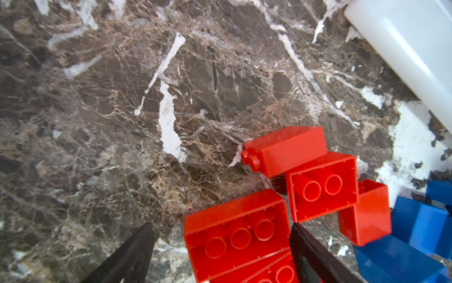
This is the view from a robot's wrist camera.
Carrying the red lego @ column 275, row 152 to the blue lego @ column 391, row 261 means a horizontal move to the right in the frame.
the on-screen vertical direction for getting the blue lego @ column 391, row 261 to the red lego @ column 275, row 152 is up
